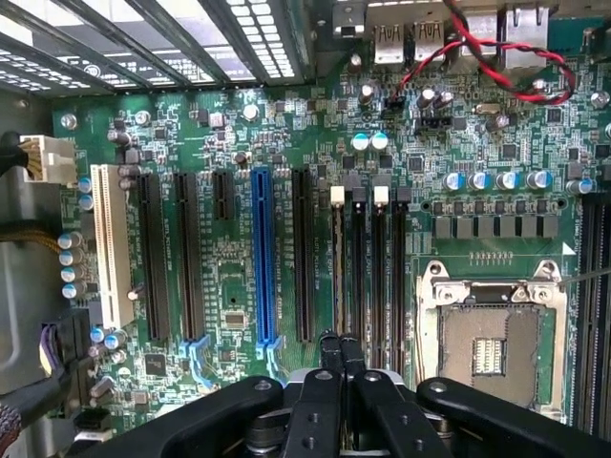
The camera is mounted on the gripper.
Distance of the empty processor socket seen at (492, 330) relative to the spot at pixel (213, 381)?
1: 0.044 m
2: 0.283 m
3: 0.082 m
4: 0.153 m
4
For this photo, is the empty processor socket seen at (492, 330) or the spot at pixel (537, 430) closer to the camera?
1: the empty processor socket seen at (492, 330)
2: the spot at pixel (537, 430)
2
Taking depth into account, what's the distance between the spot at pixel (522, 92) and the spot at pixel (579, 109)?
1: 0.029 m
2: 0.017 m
1
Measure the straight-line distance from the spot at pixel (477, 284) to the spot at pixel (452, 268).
0.015 m
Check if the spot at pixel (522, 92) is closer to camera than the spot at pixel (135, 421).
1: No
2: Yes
2
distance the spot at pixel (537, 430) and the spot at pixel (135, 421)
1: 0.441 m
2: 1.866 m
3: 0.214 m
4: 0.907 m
3
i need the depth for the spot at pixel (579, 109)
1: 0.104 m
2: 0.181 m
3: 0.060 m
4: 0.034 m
2
